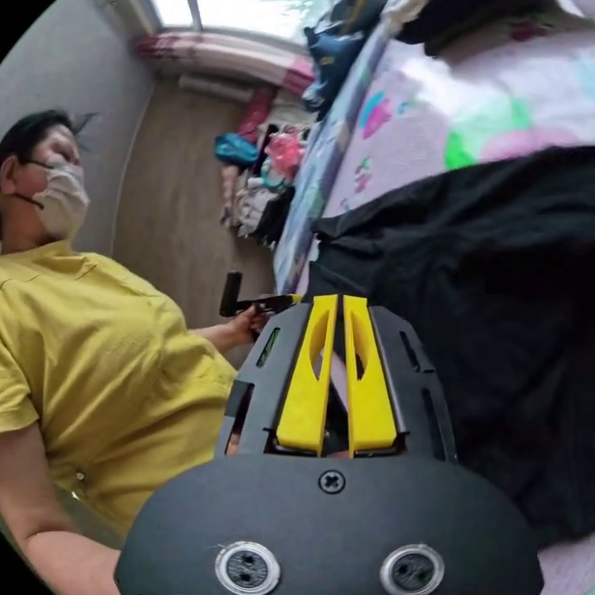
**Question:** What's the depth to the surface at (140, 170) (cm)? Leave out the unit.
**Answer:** 224.1

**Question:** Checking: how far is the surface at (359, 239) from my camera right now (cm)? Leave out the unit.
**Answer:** 40.3

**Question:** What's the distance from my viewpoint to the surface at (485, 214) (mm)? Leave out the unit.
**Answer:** 162

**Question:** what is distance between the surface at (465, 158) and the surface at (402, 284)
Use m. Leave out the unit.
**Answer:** 0.187

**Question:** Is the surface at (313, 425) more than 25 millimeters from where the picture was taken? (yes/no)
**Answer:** yes

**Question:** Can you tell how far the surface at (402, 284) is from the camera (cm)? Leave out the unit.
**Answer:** 25.2

